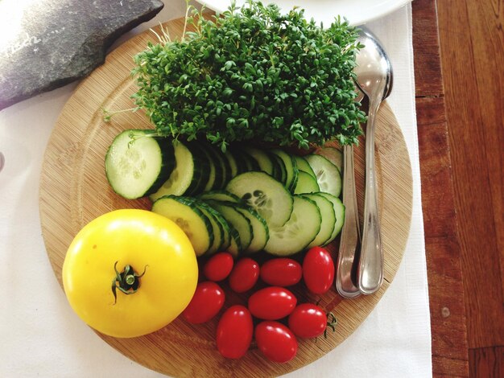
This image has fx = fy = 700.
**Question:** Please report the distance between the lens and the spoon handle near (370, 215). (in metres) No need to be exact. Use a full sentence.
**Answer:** As far as I can tell, the spoon handle near (370, 215) is 0.52 m from the camera.

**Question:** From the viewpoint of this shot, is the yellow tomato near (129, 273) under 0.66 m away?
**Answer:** yes

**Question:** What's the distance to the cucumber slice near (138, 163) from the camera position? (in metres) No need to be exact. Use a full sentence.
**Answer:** Looking through the camera, the cucumber slice near (138, 163) is about 0.50 m away.

